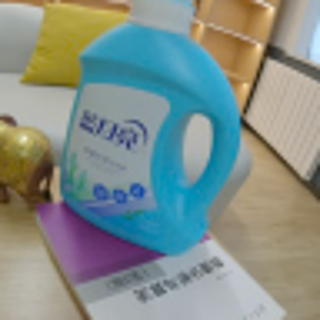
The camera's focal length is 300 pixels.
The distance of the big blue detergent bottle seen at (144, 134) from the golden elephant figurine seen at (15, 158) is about 15.7 cm.
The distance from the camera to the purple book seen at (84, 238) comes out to 30.3 cm.
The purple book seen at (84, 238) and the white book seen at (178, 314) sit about 13.0 cm from each other.
